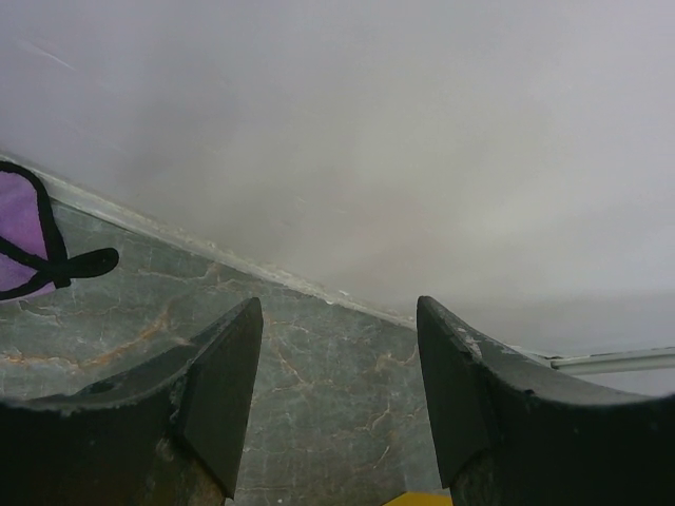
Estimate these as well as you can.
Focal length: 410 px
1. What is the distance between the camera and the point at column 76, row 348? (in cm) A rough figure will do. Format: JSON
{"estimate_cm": 30}
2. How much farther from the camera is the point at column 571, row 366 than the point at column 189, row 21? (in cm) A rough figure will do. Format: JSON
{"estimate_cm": 63}
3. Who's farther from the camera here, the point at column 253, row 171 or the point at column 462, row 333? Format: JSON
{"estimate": "point at column 253, row 171"}
